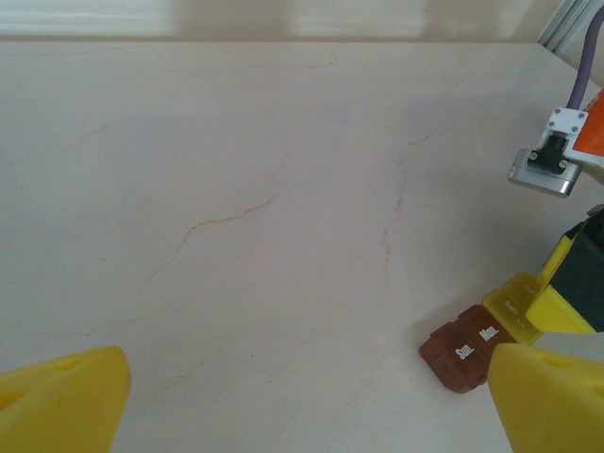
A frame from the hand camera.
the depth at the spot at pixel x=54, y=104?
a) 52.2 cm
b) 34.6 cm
b

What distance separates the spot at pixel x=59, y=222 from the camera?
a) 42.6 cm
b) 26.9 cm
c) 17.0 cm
b

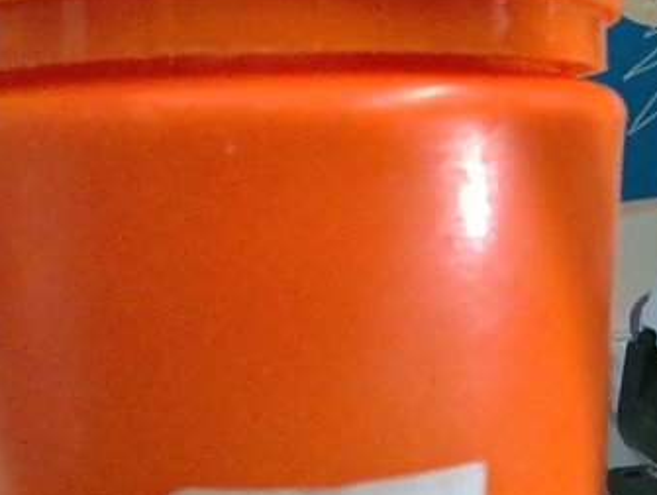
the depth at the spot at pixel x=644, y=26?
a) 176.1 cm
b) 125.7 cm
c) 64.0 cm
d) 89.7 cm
c

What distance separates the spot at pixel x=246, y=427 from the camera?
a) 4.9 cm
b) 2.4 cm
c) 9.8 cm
a

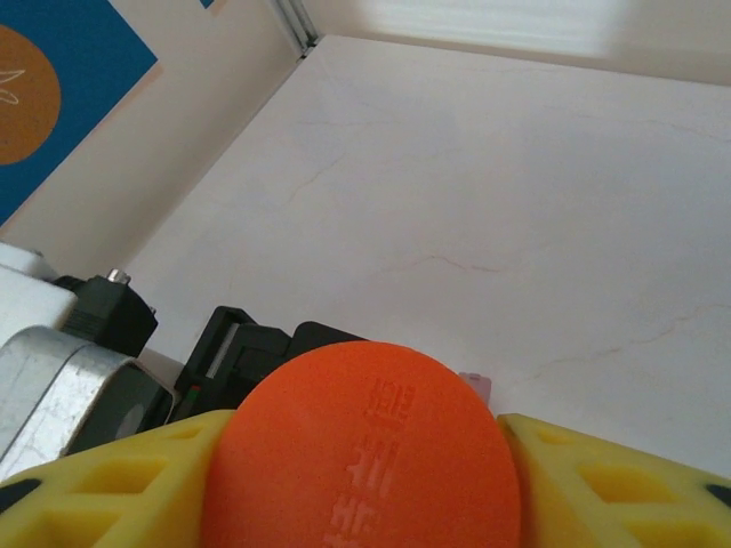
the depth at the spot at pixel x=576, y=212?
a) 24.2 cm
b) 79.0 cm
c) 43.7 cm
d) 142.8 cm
c

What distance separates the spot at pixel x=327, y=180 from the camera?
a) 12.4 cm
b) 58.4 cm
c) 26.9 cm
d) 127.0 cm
b

